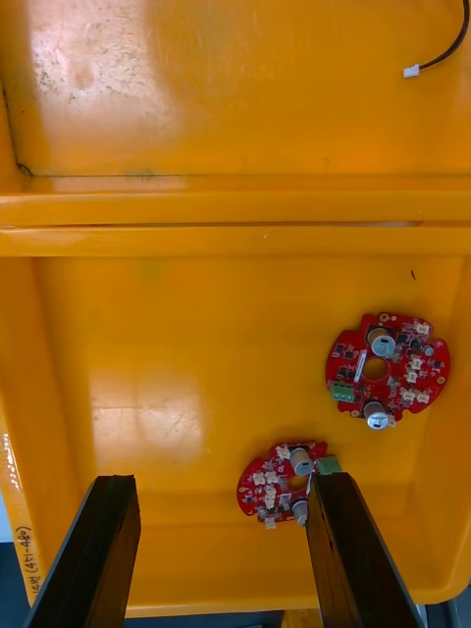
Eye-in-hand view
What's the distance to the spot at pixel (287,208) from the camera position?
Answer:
About 193 millimetres.
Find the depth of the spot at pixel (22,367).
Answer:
About 250 millimetres.
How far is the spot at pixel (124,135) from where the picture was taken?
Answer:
About 238 millimetres.
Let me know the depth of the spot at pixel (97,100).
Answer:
About 231 millimetres.
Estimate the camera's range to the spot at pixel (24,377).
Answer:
About 253 millimetres.
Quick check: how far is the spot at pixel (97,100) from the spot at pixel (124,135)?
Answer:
About 25 millimetres.
